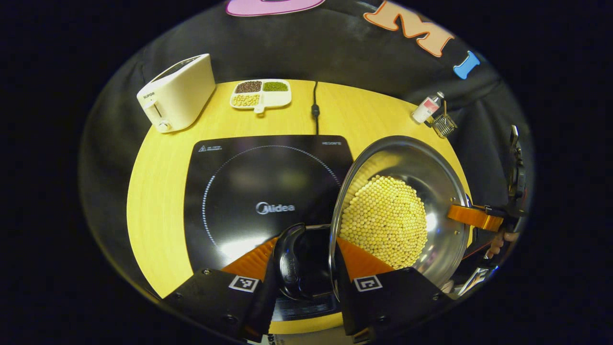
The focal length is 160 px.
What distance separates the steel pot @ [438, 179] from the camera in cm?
18.1
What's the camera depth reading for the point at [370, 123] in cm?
37.9
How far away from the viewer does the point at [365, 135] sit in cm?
35.2
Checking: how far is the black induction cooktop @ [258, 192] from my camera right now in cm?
19.6
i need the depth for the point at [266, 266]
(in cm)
8.7
